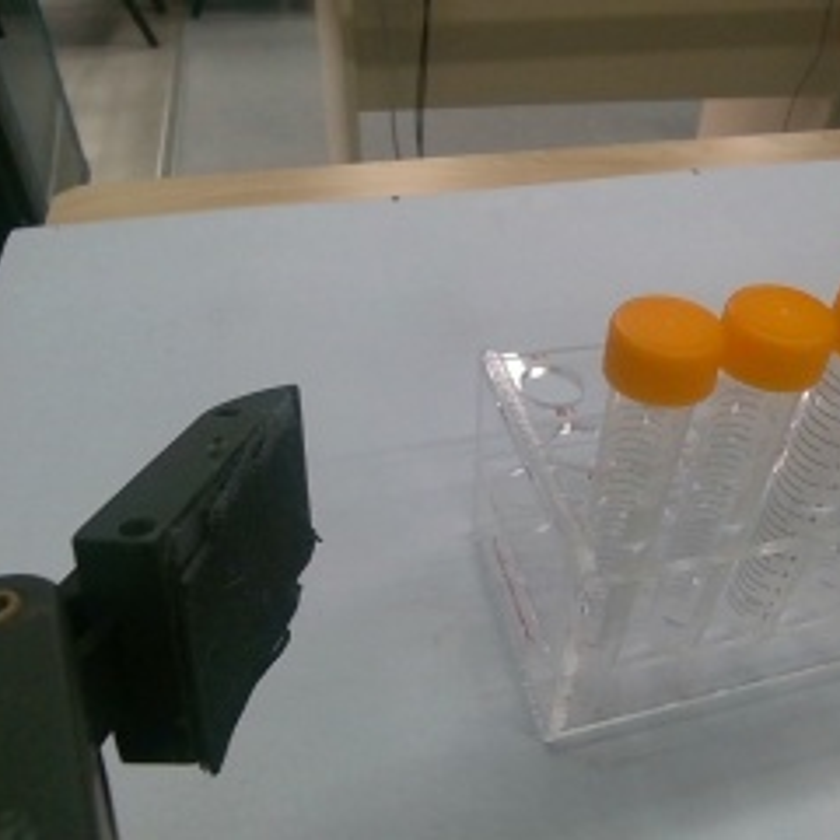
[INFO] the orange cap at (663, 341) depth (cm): 13.3
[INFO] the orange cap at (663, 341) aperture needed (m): 0.020
